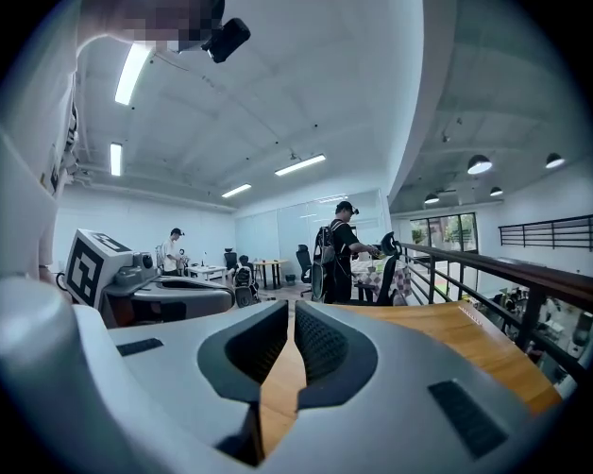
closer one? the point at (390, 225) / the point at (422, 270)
The point at (390, 225).
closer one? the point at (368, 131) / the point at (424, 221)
The point at (368, 131).
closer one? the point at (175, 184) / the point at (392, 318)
The point at (392, 318).
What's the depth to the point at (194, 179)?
4.22 metres.
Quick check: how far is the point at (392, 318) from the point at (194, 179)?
5.95 metres.
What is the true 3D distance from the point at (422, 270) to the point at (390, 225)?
3.00 metres.
